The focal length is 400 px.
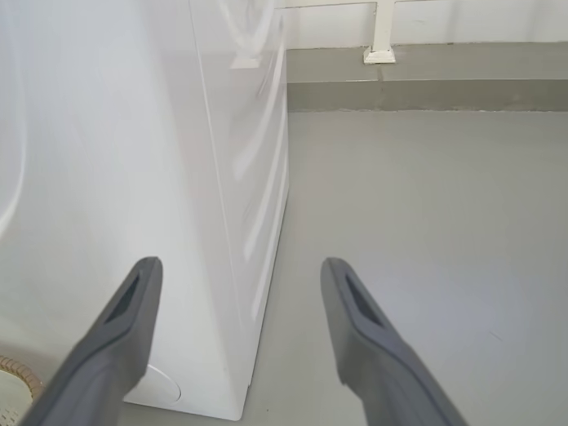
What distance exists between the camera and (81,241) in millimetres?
240

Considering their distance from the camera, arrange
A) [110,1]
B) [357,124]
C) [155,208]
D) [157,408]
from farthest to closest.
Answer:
[357,124]
[157,408]
[155,208]
[110,1]

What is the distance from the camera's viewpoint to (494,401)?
0.440m

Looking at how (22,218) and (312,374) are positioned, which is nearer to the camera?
(22,218)

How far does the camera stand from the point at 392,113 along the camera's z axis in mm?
936

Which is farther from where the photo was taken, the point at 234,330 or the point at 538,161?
the point at 538,161

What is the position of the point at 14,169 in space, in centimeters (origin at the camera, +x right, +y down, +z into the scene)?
(-16.1, -2.6, 22.3)

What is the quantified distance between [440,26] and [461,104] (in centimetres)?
25.9

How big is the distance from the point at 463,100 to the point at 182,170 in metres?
0.875

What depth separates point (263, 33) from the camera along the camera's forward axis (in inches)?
14.99

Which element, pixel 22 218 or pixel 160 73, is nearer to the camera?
pixel 160 73

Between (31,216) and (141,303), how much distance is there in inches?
7.66

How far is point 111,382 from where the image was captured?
0.223 feet

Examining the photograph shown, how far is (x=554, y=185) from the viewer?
0.714 m

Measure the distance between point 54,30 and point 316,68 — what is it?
2.903ft

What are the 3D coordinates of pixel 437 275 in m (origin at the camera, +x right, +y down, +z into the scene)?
(0.200, 0.082, 0.572)

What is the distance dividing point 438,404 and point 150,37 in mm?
152

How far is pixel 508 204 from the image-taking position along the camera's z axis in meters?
0.682

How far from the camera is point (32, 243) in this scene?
0.249 meters

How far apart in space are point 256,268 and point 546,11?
101.2 centimetres

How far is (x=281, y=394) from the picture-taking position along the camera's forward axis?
0.444 m

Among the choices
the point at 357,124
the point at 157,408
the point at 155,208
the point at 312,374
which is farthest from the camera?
the point at 357,124

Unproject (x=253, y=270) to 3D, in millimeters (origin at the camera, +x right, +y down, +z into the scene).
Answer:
(-31, 57, 409)
